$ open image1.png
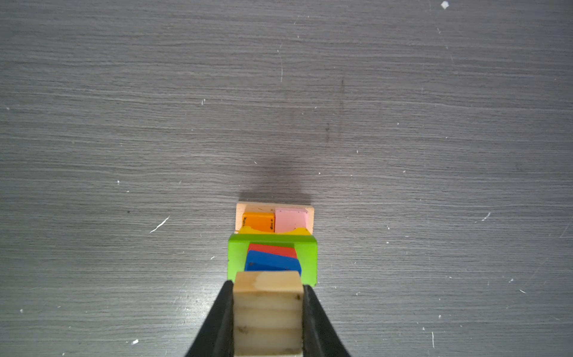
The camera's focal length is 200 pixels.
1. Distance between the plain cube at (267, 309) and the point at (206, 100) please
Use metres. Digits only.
0.182
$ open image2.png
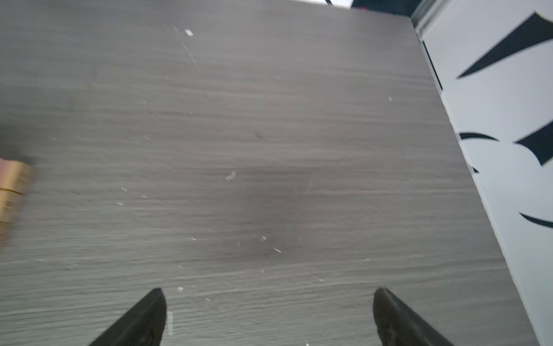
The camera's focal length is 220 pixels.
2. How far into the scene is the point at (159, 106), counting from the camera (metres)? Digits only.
0.254
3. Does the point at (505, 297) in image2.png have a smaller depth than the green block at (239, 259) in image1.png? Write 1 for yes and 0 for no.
0
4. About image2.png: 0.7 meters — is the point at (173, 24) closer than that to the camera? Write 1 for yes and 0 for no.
1
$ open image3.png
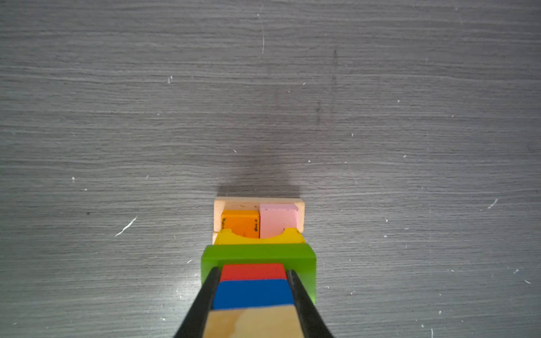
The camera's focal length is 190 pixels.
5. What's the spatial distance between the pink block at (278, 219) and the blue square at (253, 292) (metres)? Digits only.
0.069
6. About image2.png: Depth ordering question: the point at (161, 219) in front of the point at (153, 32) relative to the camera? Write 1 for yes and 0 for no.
1
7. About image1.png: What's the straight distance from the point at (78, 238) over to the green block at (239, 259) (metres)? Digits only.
0.185
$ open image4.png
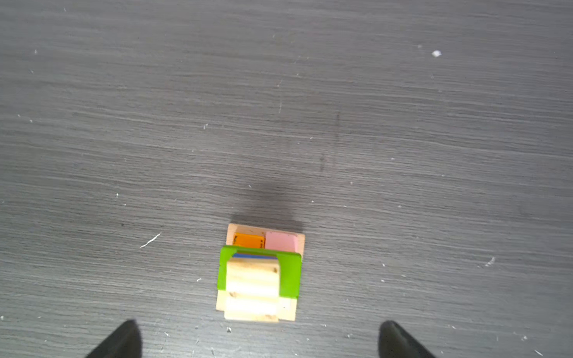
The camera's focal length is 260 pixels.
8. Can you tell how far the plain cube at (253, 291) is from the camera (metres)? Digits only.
0.143
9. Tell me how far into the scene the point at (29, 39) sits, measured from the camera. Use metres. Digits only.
0.263
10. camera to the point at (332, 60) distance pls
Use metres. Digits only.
0.295
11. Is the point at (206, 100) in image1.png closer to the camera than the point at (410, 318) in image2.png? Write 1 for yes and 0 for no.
0
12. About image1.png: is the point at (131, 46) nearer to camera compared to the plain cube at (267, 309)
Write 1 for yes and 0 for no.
0
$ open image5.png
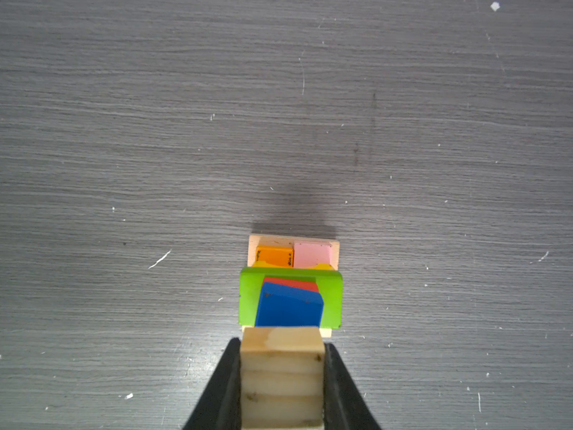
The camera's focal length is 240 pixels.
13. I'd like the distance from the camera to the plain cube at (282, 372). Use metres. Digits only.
0.084
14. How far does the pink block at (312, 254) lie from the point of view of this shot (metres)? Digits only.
0.182
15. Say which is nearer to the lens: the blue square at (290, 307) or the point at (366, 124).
blue square at (290, 307)
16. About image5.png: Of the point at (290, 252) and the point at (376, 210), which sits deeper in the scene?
point at (376, 210)
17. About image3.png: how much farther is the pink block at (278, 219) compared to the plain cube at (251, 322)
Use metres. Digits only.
0.077
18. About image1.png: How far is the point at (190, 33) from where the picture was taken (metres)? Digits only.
0.197
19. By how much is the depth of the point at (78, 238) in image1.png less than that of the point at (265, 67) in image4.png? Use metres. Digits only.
0.085
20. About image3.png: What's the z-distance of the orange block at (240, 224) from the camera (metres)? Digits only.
0.141
